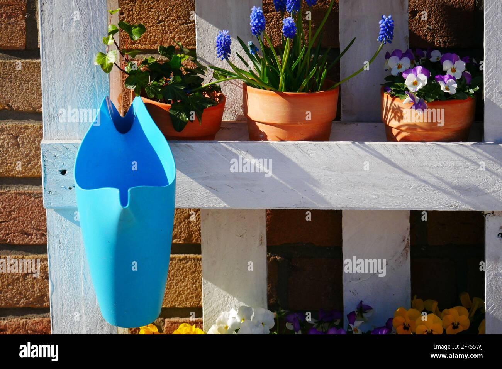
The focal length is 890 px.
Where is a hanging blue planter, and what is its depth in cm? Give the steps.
Position in the image: (127, 211)
Edges: (107, 96), (131, 325)
Span in the image = sqrt((131 - 107)^2 + (325 - 96)^2) = 230 px
Physical span: about 23.0 cm
Depth = focal length * physical span / span in the image = 890 * 23.0 / 230 = 89.0 cm
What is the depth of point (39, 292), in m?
1.181
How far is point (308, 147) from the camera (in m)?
0.944
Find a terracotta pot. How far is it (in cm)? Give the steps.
Position in the image: (289, 114)
Edges: (244, 113), (336, 115)
Span in the image = sqrt((336 - 244)^2 + (115 - 113)^2) = 92 px
Physical span: about 10.0 cm
Depth = focal length * physical span / span in the image = 890 * 10.0 / 92 = 96.7 cm
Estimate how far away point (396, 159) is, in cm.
94.1
